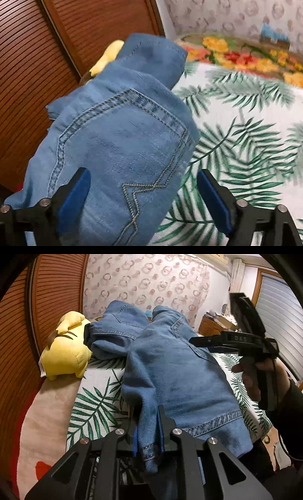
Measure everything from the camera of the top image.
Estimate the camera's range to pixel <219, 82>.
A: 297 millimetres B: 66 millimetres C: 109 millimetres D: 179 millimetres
A: 297 millimetres
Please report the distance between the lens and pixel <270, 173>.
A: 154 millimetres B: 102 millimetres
A: 154 millimetres
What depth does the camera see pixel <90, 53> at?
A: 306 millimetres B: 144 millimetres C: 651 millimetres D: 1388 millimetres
C: 651 millimetres
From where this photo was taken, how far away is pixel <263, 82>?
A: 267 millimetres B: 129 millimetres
A: 267 millimetres
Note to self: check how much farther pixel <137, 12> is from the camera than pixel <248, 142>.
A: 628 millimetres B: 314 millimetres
A: 628 millimetres
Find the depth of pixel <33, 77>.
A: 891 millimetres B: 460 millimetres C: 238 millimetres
B: 460 millimetres
